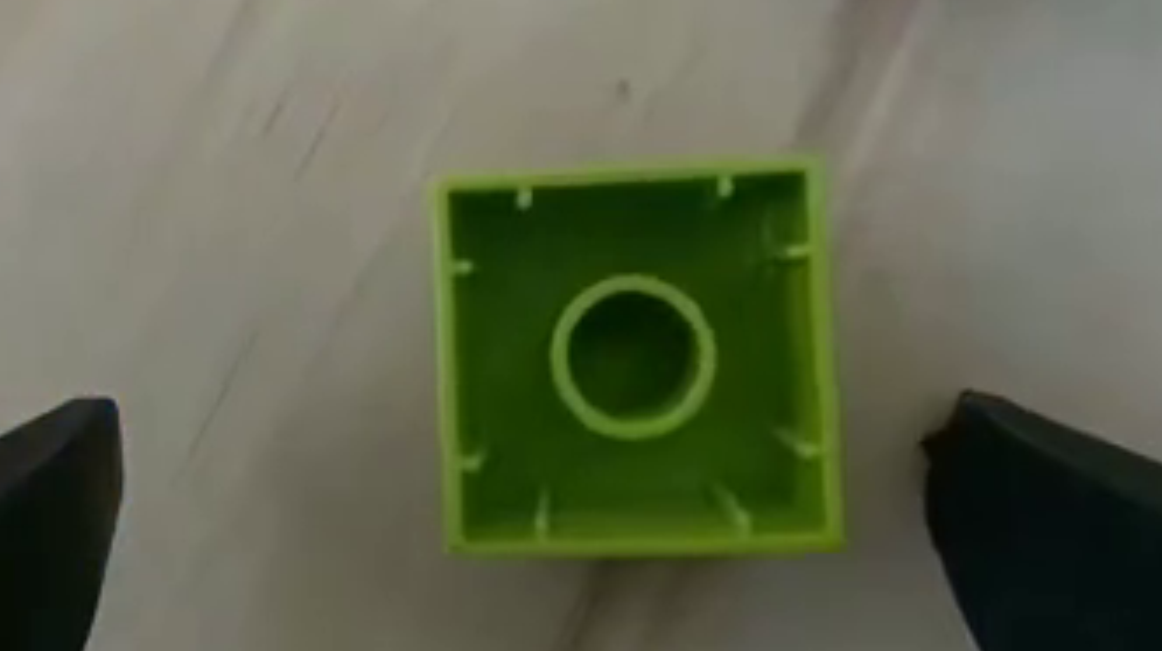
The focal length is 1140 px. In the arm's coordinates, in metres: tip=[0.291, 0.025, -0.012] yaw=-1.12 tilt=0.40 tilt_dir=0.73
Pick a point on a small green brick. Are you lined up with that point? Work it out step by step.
Small green brick: at (635, 302)
Spot straight below the gripper: (527, 439)
Error right in the image ≈ 0.010 m
Error up in the image ≈ 0.013 m
Image right, in the arm's axes = (cos(yaw), sin(yaw)) = (cos(-1.12), sin(-1.12)) = (0.436, -0.900)
Image up, in the arm's axes = (-sin(yaw), cos(yaw)) = (0.900, 0.436)
Move = error right · image right + error up · image up = 0.010 · (0.436, -0.900) + 0.013 · (0.900, 0.436) = (0.016, -0.003) m
Goal = tip + move = (0.291, 0.025) + (0.016, -0.003) = (0.307, 0.022) m
Length of the move = √(0.016² + (-0.003)²) = 0.016 m
Lined up (within 0.02 m)? 0.016 < 0.02, so yes
